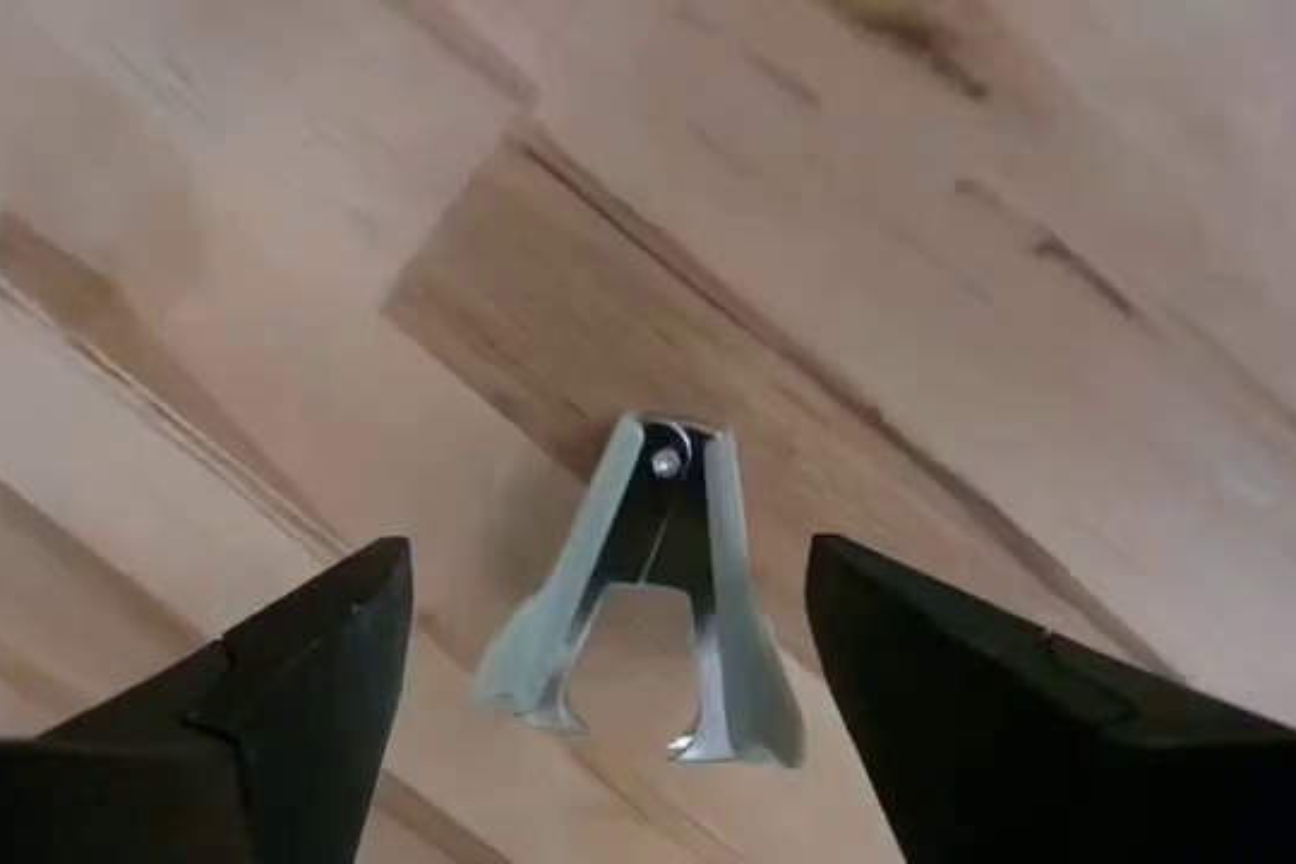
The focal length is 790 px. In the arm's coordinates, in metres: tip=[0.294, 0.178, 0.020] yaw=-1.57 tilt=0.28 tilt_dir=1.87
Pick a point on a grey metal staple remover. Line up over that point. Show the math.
Grey metal staple remover: pixel (668, 534)
Going straight down, the gripper lands at: (626, 528)
Gap right in the image ≈ 0.007 m
Gap up in the image ≈ -0.001 m
Image right, in the arm's axes = (cos(yaw), sin(yaw)) = (cos(-1.57), sin(-1.57)) = (0.001, -1.000)
Image up, in the arm's axes = (-sin(yaw), cos(yaw)) = (1.000, 0.001)
Move = gap right × image right + gap up × image up = 0.007 × (0.001, -1.000) + (-0.001) × (1.000, 0.001) = (-0.001, -0.007) m
New position = tip + move = (0.294, 0.178) + (-0.001, -0.007) = (0.293, 0.171) m
Distance to move = √((-0.001)² + (-0.007)²) = 0.007 m
Already lined up (within 0.02 m)? 0.007 < 0.02, so yes
